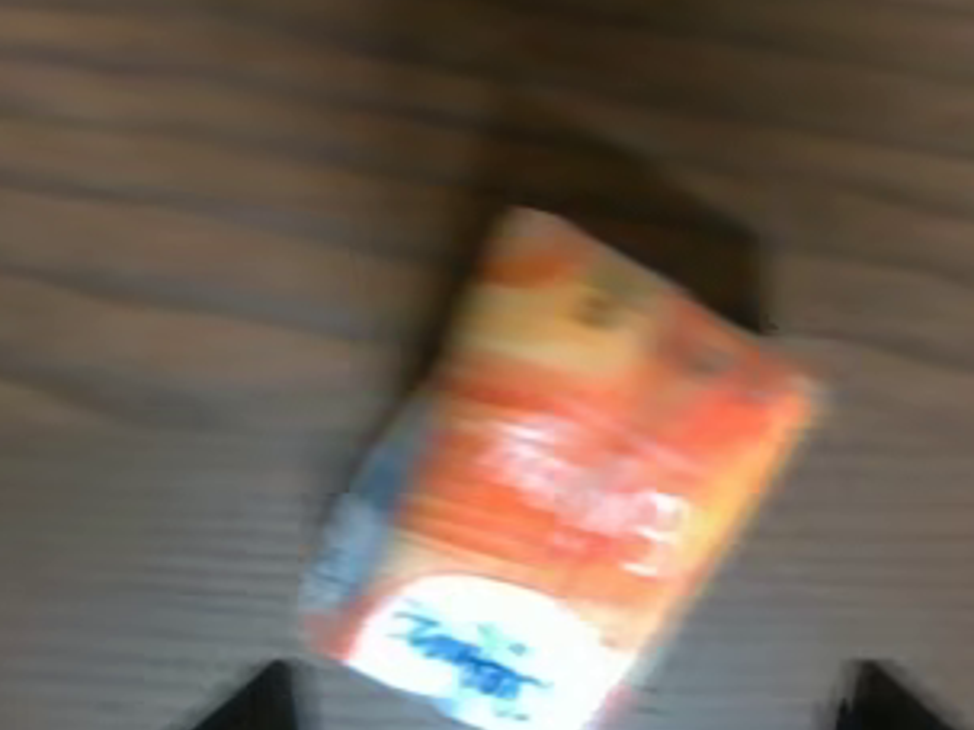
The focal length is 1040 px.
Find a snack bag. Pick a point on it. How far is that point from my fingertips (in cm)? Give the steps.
Where the fingertips would meet: pixel (551, 721), depth ≈ 9.5 cm
Snack bag: pixel (565, 478), depth ≈ 14.6 cm
Forward = object depth - fingertip depth = 14.6 - 9.5 = 5.1 cm
Right of the fingertips ≈ 0.1 cm
Down from the fingertips ≈ -1.6 cm
Total distance = sqrt(forward^2 + right^2 + down^2) = sqrt(5.1^2 + 0.1^2 + (-1.6)^2) = 5.3 cm
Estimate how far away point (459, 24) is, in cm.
17.8
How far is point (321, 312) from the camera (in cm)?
18.0
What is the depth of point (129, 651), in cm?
18.2
